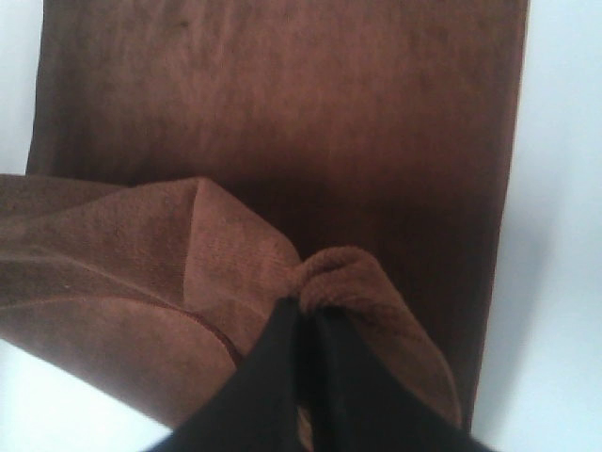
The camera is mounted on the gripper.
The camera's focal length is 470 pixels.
Question: depth check: pixel (568, 164) vs pixel (290, 315), which is farther
Answer: Pixel (568, 164)

Question: Can you tell if pixel (568, 319) is more than 280 millimetres away from the camera?
Answer: No

Question: Report the depth value at pixel (496, 288).
Answer: Approximately 216 millimetres

Question: Under 100 millimetres from the camera, pixel (507, 35)?
Answer: No

Question: Find the depth of pixel (587, 88).
Answer: Approximately 201 millimetres

